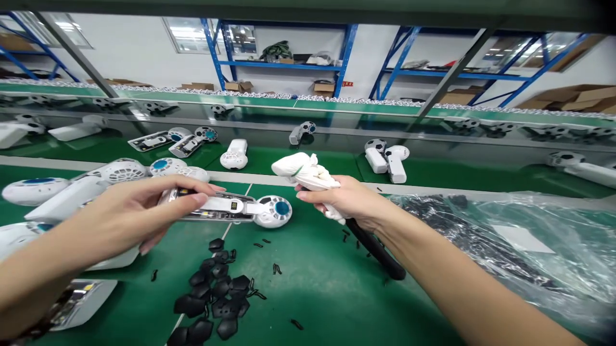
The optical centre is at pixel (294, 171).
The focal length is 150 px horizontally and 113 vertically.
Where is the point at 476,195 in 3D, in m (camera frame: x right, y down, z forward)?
(0.416, 0.072, 0.341)

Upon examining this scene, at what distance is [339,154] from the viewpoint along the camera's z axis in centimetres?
49.2

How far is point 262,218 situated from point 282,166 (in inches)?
4.39

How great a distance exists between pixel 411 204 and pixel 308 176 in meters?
0.265

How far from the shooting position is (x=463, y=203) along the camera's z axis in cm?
32.3

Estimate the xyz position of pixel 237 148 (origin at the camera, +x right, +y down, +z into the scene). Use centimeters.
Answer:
(-16.2, -8.5, 41.6)

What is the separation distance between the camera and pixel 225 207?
0.179m

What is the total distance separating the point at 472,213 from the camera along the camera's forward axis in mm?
296

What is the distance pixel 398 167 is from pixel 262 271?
1.290 ft

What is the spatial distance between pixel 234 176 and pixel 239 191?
0.211ft

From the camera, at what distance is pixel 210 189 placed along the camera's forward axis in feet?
0.517

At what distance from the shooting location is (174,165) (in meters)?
0.321

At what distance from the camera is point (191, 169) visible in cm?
30.1

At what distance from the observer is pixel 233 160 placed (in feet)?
1.206

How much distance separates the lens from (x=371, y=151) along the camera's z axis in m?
0.434

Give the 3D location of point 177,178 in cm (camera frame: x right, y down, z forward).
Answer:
(-11.3, 0.9, 14.2)
